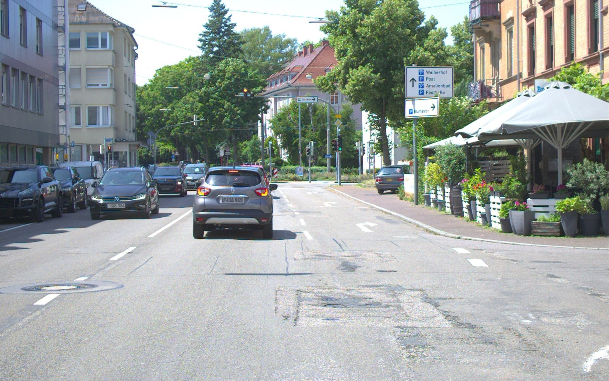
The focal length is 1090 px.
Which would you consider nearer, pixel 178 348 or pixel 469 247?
pixel 178 348

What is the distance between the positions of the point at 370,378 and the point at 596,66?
25980 mm

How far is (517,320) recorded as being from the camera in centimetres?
1129

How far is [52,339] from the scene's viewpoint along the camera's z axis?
9.70m

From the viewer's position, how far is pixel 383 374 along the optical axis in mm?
8189

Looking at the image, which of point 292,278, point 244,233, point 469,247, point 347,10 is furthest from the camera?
point 347,10

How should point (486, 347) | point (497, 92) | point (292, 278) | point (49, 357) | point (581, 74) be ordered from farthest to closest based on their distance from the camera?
point (497, 92), point (581, 74), point (292, 278), point (486, 347), point (49, 357)

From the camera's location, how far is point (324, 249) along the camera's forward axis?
2022 centimetres

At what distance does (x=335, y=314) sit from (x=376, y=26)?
54.4 meters

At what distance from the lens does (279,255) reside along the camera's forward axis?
19.2m

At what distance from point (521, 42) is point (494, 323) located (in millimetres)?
33611

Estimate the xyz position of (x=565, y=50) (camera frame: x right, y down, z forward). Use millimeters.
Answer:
(8653, -4432, 35706)

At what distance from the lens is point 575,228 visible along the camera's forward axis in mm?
25046

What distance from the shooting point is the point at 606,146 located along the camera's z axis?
31.8 metres

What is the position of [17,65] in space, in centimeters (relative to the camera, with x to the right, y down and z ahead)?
(-1154, -486, 4401)

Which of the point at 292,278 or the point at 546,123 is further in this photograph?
the point at 546,123

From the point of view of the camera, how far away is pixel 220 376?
800cm

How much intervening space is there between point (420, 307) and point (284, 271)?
4.15 meters

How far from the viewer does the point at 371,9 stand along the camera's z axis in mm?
66938

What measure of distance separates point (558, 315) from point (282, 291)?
138 inches

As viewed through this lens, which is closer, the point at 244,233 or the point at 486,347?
the point at 486,347

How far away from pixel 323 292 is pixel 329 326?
9.81 feet

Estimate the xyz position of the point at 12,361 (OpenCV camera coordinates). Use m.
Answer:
(-2.28, 1.37, 8.55)
